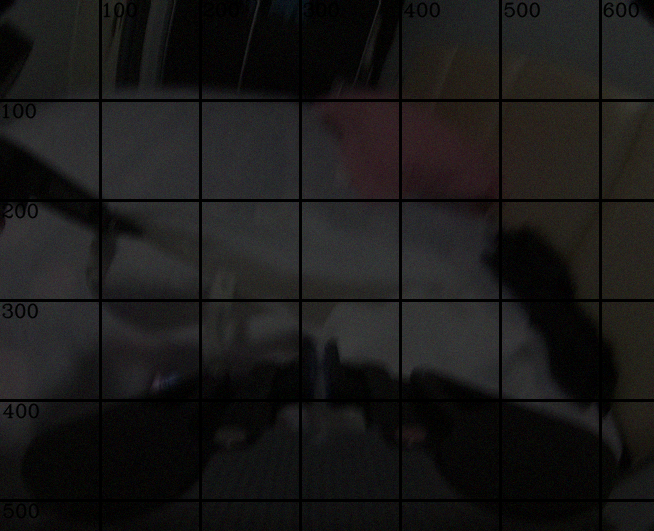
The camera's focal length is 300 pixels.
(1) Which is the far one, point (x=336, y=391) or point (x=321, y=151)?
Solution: Point (x=321, y=151)
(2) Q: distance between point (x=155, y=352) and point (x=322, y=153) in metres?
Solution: 0.685 m
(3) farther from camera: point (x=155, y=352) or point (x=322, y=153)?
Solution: Point (x=322, y=153)
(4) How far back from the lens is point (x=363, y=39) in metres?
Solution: 1.774 m
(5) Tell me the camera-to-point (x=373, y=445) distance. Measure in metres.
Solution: 0.055 m
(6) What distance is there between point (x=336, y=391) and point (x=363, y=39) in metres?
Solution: 2.485 m
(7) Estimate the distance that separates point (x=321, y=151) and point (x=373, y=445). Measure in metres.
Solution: 0.838 m
